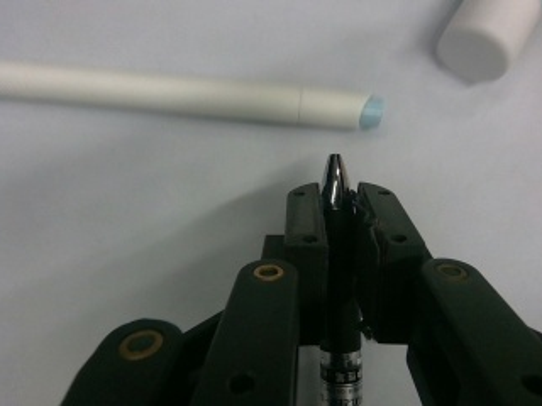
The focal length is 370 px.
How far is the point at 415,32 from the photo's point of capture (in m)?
0.138

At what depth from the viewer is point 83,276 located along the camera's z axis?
0.129 meters

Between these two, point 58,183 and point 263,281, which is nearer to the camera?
point 263,281

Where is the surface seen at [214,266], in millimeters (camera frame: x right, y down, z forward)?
(-19, 22, 127)

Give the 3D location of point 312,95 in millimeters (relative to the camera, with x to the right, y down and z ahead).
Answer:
(14, -36, 124)

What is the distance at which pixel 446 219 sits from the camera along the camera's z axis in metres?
0.126

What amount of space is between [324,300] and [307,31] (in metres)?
0.107

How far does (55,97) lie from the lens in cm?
13.3

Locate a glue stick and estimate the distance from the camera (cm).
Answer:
[488, 38], 11.0 cm

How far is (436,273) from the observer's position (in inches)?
2.71

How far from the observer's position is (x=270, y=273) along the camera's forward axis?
0.074 m

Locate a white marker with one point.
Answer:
(158, 93)

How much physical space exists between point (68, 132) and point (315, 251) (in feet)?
0.353

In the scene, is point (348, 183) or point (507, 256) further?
point (507, 256)

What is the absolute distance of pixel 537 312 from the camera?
0.120 metres

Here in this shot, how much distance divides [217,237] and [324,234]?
0.056 m

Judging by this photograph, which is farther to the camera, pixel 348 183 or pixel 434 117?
pixel 434 117

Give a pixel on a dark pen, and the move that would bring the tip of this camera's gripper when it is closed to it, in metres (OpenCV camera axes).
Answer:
[337, 254], offset (-0.002, 0.006, -0.016)

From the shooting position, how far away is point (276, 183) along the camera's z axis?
0.130 m
